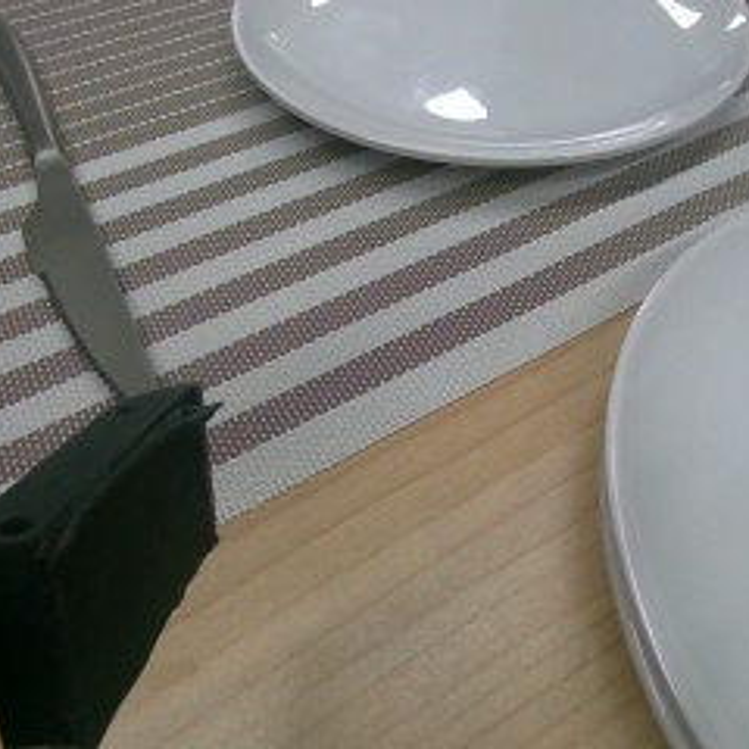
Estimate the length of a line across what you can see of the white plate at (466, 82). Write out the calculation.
Physical span: about 16.4 cm
Opposite edges: (260, 82), (741, 82)
Span in the image = 741 - 260 = 481 px
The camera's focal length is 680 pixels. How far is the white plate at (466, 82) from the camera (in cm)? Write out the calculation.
Depth = focal length * physical span / span in the image = 680 * 16.4 / 481 = 23.2 cm
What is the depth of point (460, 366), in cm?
18.3
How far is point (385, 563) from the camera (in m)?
0.151
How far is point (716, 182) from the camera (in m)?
0.230
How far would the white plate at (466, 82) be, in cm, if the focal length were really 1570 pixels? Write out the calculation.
Depth = focal length * physical span / span in the image = 1570 * 16.4 / 481 = 53.5 cm
